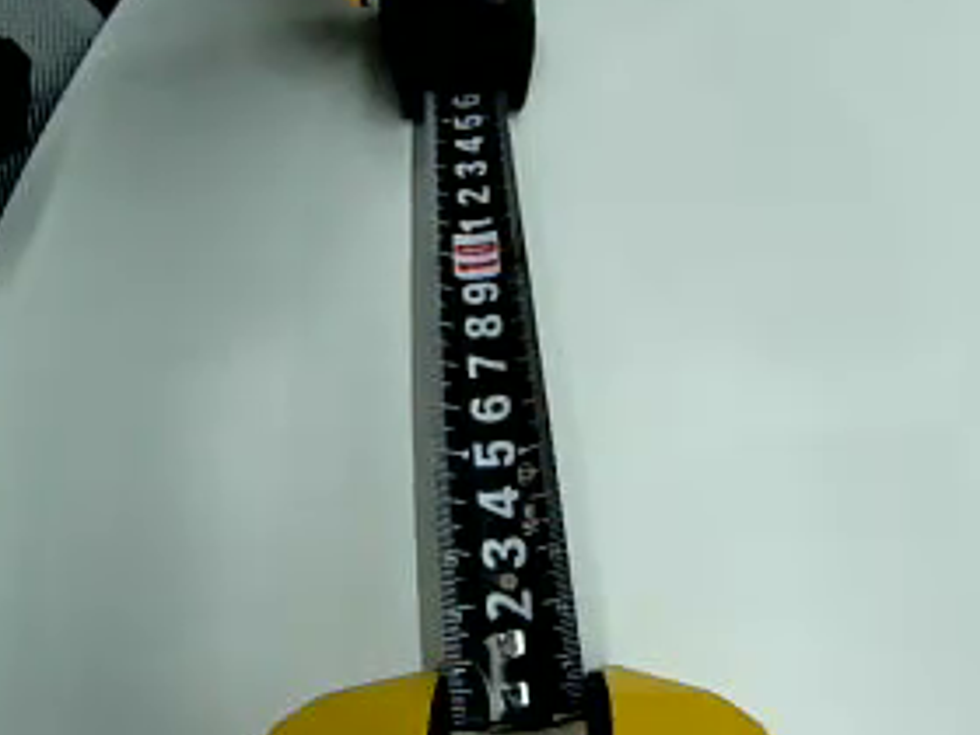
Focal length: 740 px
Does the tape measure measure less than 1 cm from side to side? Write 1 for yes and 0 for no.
0
